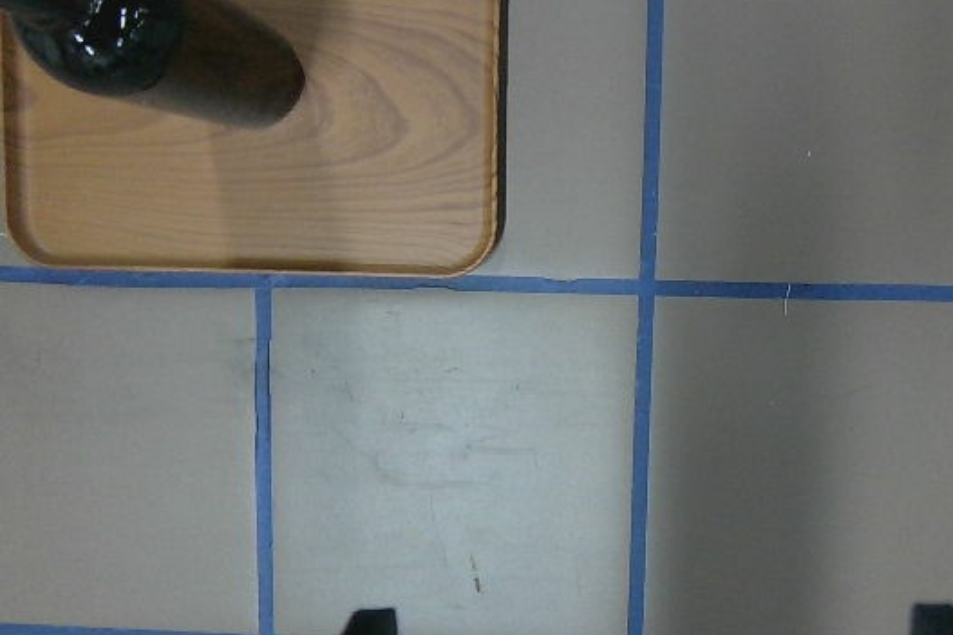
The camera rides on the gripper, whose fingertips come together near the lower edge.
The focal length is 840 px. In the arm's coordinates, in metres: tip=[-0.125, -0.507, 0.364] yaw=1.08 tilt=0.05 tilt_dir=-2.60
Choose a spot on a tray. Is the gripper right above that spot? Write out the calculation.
Tray: at (375, 178)
Where the gripper would land: (627, 368)
Gap right in the picture ≈ -0.155 m
Gap up in the picture ≈ 0.120 m
Picture right, in the arm's axes = (cos(yaw), sin(yaw)) = (cos(1.08), sin(1.08)) = (0.471, 0.882)
Picture up, in the arm's axes = (-sin(yaw), cos(yaw)) = (-0.882, 0.471)
Move = gap right · picture right + gap up · picture up = -0.155 · (0.471, 0.882) + 0.120 · (-0.882, 0.471) = (-0.179, -0.080) m
Goal = tip + move = (-0.125, -0.507) + (-0.179, -0.080) = (-0.304, -0.587) m
Length of the move = √((-0.179)² + (-0.080)²) = 0.196 m
Lined up (within 0.02 m)? 0.196 ≥ 0.02, so no
